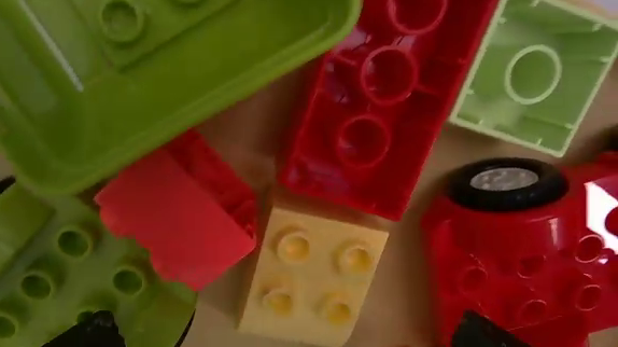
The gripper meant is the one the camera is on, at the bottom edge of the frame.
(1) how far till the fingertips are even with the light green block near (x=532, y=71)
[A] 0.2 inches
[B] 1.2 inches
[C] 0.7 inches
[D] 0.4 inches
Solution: B
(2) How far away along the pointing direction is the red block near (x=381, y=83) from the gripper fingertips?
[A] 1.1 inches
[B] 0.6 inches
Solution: A
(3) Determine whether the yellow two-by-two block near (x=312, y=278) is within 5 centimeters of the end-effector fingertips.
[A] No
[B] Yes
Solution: B
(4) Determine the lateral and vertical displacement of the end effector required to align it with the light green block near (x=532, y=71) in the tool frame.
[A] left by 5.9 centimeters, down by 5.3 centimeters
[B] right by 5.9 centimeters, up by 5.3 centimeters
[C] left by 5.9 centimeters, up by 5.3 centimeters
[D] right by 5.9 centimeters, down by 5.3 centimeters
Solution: B
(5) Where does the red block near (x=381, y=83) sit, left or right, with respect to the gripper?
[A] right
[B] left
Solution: A
